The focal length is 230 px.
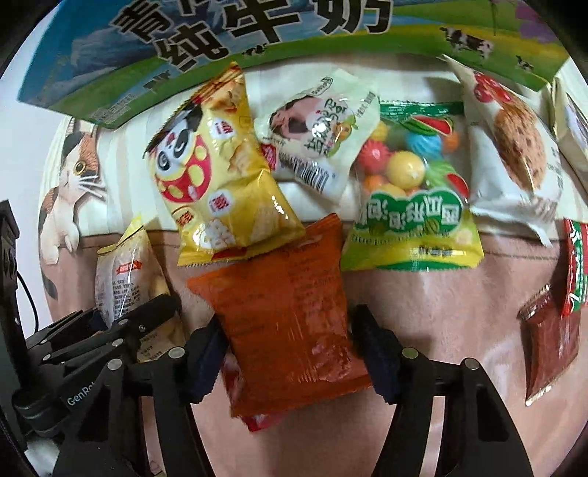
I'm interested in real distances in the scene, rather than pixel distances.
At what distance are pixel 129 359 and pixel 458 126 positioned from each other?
0.18 m

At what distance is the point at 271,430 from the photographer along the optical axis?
126 mm

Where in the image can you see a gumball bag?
(411, 191)

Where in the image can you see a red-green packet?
(577, 264)

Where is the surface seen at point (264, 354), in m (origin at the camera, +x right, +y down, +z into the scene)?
(-0.012, 0.046, 0.089)

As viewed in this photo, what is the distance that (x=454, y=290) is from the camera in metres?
0.08

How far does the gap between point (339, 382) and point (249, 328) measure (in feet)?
0.15

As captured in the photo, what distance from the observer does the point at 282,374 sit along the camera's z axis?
0.09 m

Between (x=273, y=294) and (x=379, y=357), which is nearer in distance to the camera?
(x=379, y=357)

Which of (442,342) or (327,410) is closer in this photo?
(442,342)

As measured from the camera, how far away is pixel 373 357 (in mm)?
70

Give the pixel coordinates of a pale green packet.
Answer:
(315,136)

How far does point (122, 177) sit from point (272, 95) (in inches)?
4.92

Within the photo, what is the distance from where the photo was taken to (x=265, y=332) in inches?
3.50

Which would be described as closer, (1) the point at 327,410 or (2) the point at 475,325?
(2) the point at 475,325

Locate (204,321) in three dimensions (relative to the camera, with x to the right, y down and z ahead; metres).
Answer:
(-0.051, 0.043, 0.120)

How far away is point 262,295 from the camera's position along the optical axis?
90 millimetres

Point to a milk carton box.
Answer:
[221,40]

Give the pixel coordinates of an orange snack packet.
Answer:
(287, 327)

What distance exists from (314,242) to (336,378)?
6.0cm

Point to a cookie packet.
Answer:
(511, 146)

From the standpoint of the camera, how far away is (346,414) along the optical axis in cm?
11.1

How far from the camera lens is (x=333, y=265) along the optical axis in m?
0.09
